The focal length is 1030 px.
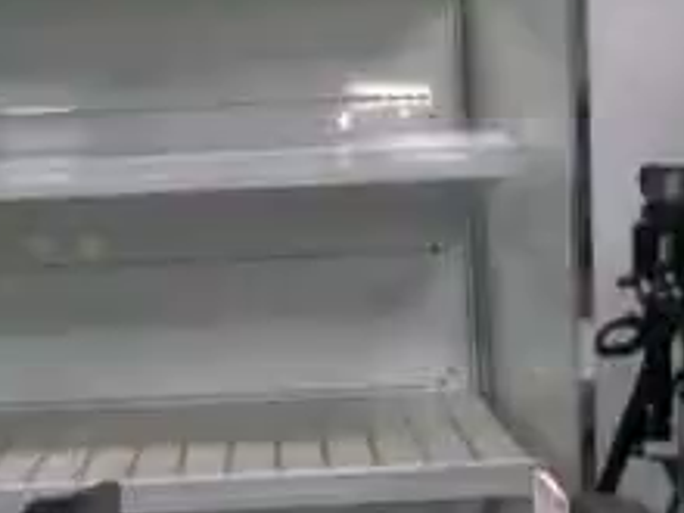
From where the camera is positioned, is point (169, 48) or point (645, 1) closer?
point (169, 48)

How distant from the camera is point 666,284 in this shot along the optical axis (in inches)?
56.44

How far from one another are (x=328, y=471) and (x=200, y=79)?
66.6 cm

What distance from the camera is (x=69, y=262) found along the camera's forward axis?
1.515 metres

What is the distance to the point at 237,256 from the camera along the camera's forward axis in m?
1.541

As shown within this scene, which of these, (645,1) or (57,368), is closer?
(57,368)

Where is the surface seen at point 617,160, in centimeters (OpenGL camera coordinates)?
(46.9, 16.5, -179.8)

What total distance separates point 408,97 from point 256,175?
1.614 feet

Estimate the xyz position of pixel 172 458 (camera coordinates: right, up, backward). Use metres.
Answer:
(-0.208, -0.247, -1.243)

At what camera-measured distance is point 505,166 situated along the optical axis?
1206mm

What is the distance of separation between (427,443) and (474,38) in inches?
22.56

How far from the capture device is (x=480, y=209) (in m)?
1.487

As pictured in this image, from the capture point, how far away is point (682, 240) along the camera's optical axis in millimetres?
1356

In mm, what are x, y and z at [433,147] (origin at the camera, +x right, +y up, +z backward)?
(103, 125, -1192)

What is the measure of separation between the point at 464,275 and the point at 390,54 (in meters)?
0.349

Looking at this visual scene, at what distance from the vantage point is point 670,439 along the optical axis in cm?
149.9

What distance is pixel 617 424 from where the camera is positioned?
1.629 m

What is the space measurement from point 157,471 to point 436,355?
0.526 m

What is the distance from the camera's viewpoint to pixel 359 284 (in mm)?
1561

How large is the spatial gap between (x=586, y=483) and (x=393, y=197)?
23.42 inches
